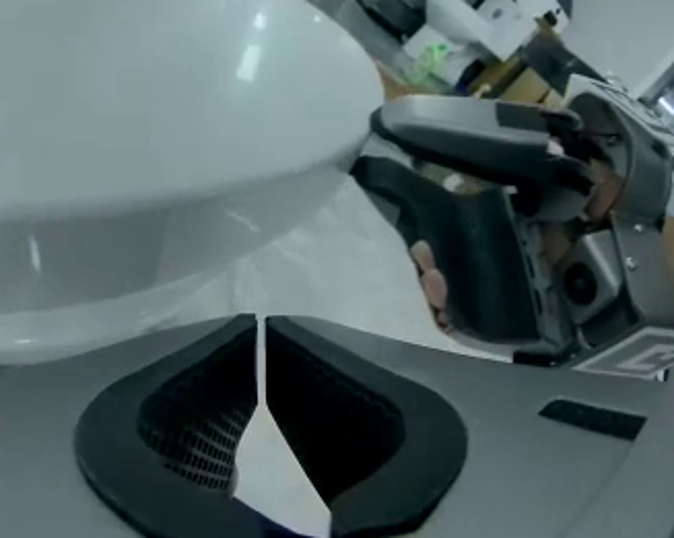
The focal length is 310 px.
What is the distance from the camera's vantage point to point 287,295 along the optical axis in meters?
0.771

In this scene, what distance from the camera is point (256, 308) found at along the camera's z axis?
69.6 centimetres

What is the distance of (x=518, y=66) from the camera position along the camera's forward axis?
106.4 cm

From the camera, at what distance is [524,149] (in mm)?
116

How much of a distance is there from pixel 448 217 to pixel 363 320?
2.506 ft

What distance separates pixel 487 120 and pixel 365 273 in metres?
0.877

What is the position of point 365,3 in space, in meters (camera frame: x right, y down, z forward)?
(0.293, -1.721, 1.618)

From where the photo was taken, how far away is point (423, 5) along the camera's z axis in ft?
5.116

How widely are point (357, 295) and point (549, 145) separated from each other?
0.819 m

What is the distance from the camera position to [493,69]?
1.755 meters

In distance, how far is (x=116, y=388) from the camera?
0.065 meters

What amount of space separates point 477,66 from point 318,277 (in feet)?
6.548

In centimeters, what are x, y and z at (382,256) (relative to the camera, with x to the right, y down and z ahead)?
(15.0, -3.9, 107.6)

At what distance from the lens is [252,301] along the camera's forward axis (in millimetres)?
697

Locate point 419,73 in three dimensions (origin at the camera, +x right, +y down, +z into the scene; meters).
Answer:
(0.397, -0.809, 1.186)

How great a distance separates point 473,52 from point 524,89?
0.413 meters

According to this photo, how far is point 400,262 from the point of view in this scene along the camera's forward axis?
112.6cm

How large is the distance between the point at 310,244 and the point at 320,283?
0.381 feet
